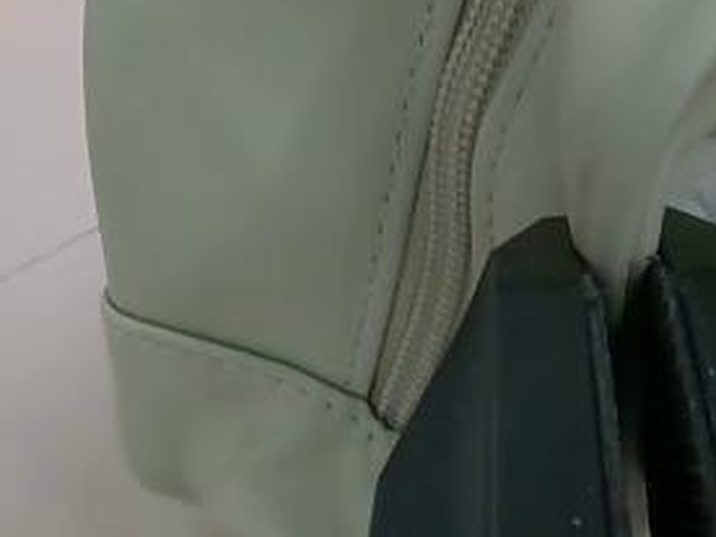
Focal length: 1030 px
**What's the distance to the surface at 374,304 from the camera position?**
5.0 inches

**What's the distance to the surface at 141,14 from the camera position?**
5.0 inches

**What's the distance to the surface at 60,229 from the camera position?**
11.4 inches

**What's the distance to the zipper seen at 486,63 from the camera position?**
4.1 inches

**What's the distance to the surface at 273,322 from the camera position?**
5.4 inches

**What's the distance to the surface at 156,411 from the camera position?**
6.2 inches

